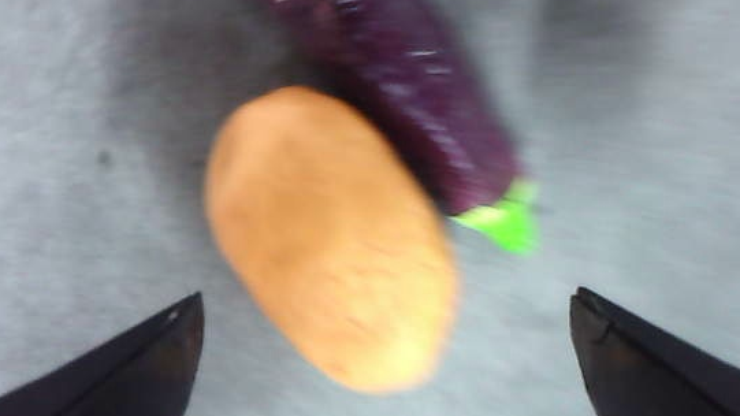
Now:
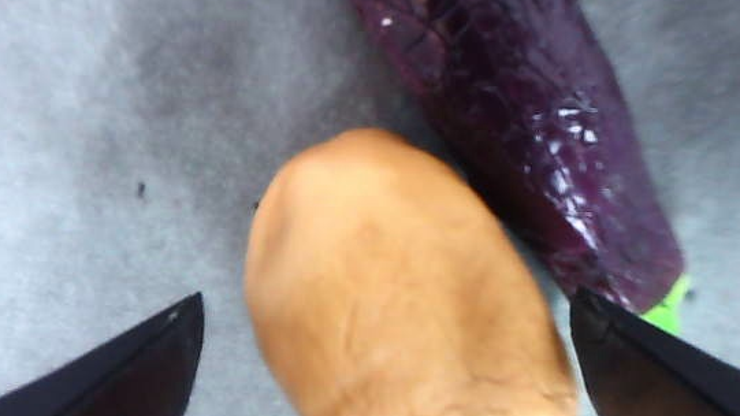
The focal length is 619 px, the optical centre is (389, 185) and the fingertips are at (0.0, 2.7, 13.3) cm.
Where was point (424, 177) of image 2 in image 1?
[330, 111]
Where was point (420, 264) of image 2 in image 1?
[328, 170]
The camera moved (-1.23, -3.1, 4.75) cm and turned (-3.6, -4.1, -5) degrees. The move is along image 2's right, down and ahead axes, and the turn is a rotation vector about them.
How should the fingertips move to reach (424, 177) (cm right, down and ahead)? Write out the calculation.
In image 1: (330, 111)
Lens distortion: small
Corrected for the turn = (330, 111) rotated by (3.6, 4.1, 5) degrees = (382, 69)
Parallax in y = 69 - 177 = -108 px
Pixels from centre = 69 - 185 = -116 px
Depth = (focal length × move down - pixels from centre × move ahead) / parallax = (619 × (-3.1) - (-116) × 4.75) / (-108) = (-1918.9 - (-551)) / (-108) = -1367.9 / (-108) = 12.7 cm
Right of the camera = (x - centre x) × depth / focal length = (424 - 389) × 12.7 / 619 = 0.7 cm
Down from the camera = (y - centre y) × depth / focal length = (177 - 185) × 12.7 / 619 = -0.2 cm
Offset = (right, down, depth) - fingertips = (0.7, -0.2, 12.7) - (0.0, 2.7, 13.3) = (0.7, -2.9, -0.6) cm
Between the fingers? no
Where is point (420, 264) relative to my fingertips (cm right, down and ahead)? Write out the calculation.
In image 1: (328, 170)
Lens distortion: small
Corrected for the turn = (328, 170) rotated by (3.6, 4.1, 5) degrees = (376, 128)
Parallax in y = 128 - 264 = -136 px
Pixels from centre = 128 - 185 = -57 px
Depth = (focal length × move down - pixels from centre × move ahead) / parallax = (619 × (-3.1) - (-57) × 4.75) / (-136) = (-1918.9 - (-270.75)) / (-136) = -1648.15 / (-136) = 12.1 cm
Right of the camera = (x - centre x) × depth / focal length = (420 - 389) × 12.1 / 619 = 0.6 cm
Down from the camera = (y - centre y) × depth / focal length = (264 - 185) × 12.1 / 619 = 1.5 cm
Offset = (right, down, depth) - fingertips = (0.6, 1.5, 12.1) - (0.0, 2.7, 13.3) = (0.6, -1.2, -1.2) cm
Between the fingers? maybe
